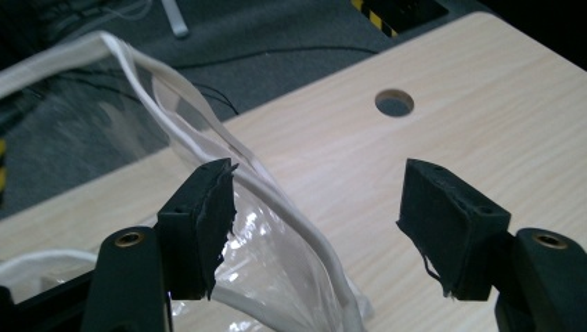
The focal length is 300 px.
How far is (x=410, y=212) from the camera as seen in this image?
0.320 feet

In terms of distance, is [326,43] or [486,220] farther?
[326,43]

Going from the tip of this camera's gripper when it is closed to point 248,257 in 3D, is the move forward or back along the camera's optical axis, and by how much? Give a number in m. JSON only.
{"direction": "forward", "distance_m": 0.182}

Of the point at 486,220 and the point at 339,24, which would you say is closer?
the point at 486,220

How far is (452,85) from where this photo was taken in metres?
0.399

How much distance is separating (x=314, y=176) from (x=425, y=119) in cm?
15.9

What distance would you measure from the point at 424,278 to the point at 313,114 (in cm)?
22.5

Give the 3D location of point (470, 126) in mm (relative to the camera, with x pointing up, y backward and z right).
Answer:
(48, -362, 214)

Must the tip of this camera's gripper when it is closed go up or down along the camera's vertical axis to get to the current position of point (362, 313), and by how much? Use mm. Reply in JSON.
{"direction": "down", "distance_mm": 123}

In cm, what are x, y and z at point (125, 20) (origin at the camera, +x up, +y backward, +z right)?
(80.1, -163.1, -92.0)

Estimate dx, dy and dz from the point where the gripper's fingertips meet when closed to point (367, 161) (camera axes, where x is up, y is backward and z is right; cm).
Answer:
(1.3, -23.3, 7.6)

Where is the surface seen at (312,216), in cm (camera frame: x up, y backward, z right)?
(-5.3, -31.5, 2.0)

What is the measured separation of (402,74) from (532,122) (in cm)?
16.7

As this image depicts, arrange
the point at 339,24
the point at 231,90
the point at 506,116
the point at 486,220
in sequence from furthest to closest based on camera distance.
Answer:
1. the point at 339,24
2. the point at 231,90
3. the point at 506,116
4. the point at 486,220

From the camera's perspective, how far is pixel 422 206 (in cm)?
9.0

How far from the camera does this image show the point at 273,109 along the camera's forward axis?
395mm

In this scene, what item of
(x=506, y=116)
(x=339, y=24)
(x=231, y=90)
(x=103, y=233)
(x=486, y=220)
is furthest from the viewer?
(x=339, y=24)

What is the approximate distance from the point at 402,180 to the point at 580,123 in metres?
0.234

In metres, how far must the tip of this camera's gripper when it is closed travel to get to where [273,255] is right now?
0.201

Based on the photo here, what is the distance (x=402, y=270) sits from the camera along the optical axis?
0.283 meters

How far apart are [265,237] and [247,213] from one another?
31mm

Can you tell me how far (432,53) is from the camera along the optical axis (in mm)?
432

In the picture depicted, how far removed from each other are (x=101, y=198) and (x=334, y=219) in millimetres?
264

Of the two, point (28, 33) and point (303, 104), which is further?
point (28, 33)

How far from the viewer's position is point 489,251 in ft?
0.231

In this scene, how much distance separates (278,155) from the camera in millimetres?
357

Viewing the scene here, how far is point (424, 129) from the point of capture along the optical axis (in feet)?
1.197
